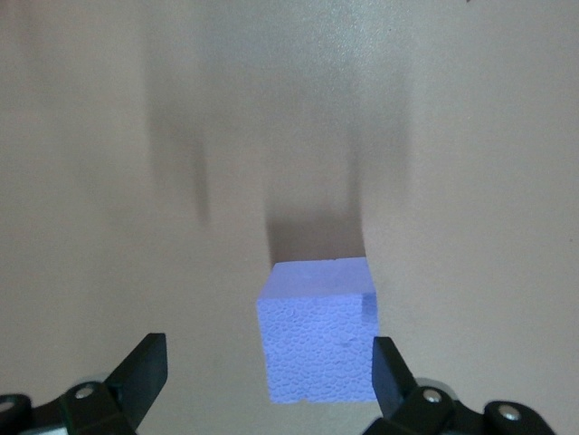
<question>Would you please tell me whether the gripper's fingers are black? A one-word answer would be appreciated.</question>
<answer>Yes</answer>
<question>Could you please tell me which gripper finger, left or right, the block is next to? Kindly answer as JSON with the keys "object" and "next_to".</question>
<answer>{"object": "block", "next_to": "right gripper finger"}</answer>
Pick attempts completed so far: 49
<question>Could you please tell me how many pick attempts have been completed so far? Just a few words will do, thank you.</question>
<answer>49 pick attempts</answer>
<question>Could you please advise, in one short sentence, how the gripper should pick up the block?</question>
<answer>Centre the open fingers around the block, then close them gently on its opposite sides.</answer>
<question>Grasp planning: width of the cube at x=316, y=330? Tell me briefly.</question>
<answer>About 0.058 m across.</answer>
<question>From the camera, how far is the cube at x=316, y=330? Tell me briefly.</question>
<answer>It's roughly 0.172 m from the lens.</answer>
